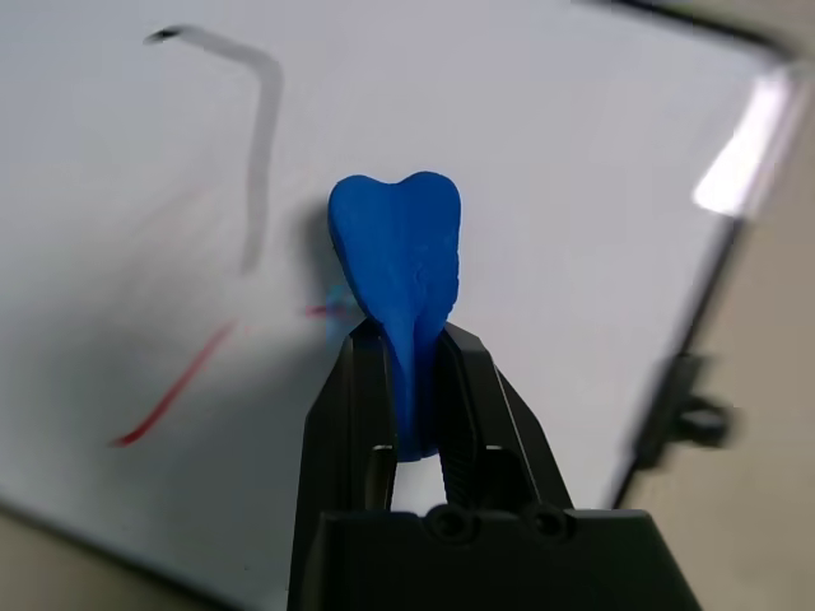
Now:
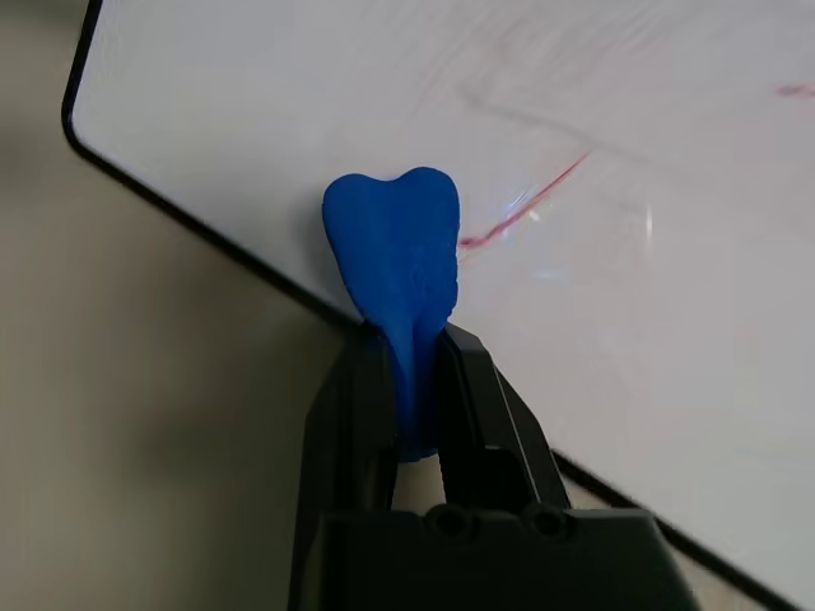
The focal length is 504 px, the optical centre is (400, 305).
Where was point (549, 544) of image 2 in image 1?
on the gripper
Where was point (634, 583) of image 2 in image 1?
on the gripper
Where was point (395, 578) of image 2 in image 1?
on the gripper
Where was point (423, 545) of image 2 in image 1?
on the gripper
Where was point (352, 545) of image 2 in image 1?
on the gripper
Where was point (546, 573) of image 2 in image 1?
on the gripper
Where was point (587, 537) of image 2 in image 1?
on the gripper
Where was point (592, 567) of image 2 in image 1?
on the gripper
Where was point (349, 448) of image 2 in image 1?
on the gripper
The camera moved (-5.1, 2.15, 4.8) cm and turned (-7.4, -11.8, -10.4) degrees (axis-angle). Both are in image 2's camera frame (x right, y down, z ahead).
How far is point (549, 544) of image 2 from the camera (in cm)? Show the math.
In image 1: it moves with the camera, so can't triangulate
Depth by eye ≈ 6.1 cm
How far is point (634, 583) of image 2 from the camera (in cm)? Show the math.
In image 1: it moves with the camera, so can't triangulate
Depth by eye ≈ 5.8 cm
